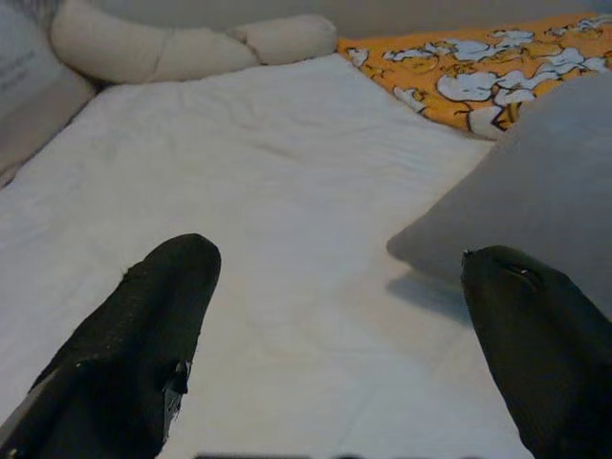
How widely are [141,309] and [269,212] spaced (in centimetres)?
45.1

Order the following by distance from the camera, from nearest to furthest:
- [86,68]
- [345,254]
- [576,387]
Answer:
[576,387] → [345,254] → [86,68]

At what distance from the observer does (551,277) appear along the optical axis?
0.252ft

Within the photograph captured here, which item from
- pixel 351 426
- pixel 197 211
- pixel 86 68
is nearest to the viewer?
pixel 351 426

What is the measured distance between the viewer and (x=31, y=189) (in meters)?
0.623

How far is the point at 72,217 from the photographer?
21.46 inches

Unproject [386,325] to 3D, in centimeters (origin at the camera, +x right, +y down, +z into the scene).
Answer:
(6.9, 8.5, 35.4)

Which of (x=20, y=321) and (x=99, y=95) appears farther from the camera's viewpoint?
(x=99, y=95)

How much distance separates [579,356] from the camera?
0.063 metres

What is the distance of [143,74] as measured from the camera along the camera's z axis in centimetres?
102.9

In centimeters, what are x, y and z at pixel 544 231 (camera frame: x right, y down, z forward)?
(16.2, 0.0, 27.1)

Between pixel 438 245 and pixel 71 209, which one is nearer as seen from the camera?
pixel 438 245

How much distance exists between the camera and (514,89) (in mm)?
762

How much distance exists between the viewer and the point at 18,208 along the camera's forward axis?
22.74 inches

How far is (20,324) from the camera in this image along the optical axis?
0.390 m

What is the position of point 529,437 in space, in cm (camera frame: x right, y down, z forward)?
(4.1, 3.9, 7.3)

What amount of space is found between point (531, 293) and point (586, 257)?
22.4 centimetres

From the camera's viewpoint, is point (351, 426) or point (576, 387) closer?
point (576, 387)

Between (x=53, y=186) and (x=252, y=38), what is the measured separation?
701 mm

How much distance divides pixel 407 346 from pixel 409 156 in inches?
13.94

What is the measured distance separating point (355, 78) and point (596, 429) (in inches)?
37.69

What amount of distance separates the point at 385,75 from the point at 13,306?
0.827m

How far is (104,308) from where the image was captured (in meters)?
0.068
